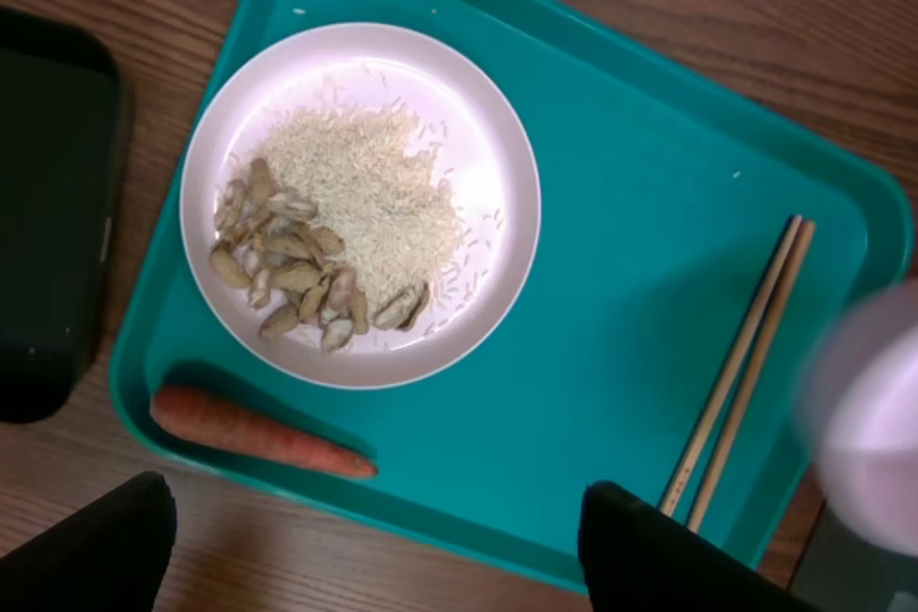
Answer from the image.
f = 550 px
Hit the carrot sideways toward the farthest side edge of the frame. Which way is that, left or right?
right

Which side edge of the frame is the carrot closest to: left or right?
left

